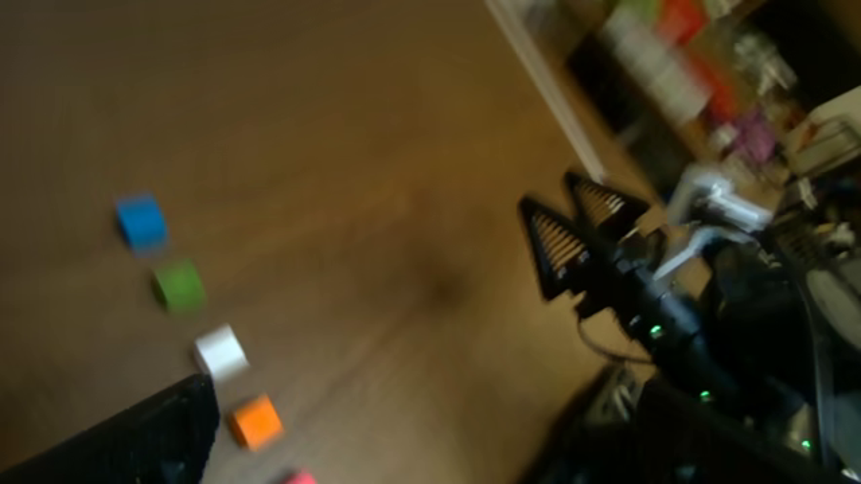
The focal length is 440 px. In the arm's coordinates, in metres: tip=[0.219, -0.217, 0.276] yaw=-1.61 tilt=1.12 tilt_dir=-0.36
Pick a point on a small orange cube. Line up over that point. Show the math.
Small orange cube: at (256, 422)
Where the gripper would land: (220, 466)
Offset right in the image ≈ 0.016 m
Offset up in the image ≈ 0.031 m
Image right, in the arm's axes = (cos(yaw), sin(yaw)) = (cos(-1.61), sin(-1.61)) = (-0.039, -0.999)
Image up, in the arm's axes = (-sin(yaw), cos(yaw)) = (0.999, -0.039)
Move = offset right × image right + offset up × image up = 0.016 × (-0.039, -0.999) + 0.031 × (0.999, -0.039) = (0.030, -0.017) m
New position = tip + move = (0.219, -0.217) + (0.030, -0.017) = (0.249, -0.234) m
Distance to move = √(0.030² + (-0.017)²) = 0.034 m
Lined up already (within 0.02 m)? 0.034 ≥ 0.02, so no
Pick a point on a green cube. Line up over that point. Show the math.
Green cube: at (180, 293)
Where the gripper would land: (220, 466)
Offset right in the image ≈ -0.063 m
Offset up in the image ≈ 0.117 m
Image right, in the arm's axes = (cos(yaw), sin(yaw)) = (cos(-1.61), sin(-1.61)) = (-0.039, -0.999)
Image up, in the arm's axes = (-sin(yaw), cos(yaw)) = (0.999, -0.039)
Move = offset right × image right + offset up × image up = -0.063 × (-0.039, -0.999) + 0.117 × (0.999, -0.039) = (0.119, 0.058) m
New position = tip + move = (0.219, -0.217) + (0.119, 0.058) = (0.338, -0.159) m
Distance to move = √(0.119² + 0.058²) = 0.132 m
Lined up already (within 0.02 m)? 0.132 ≥ 0.02, so no
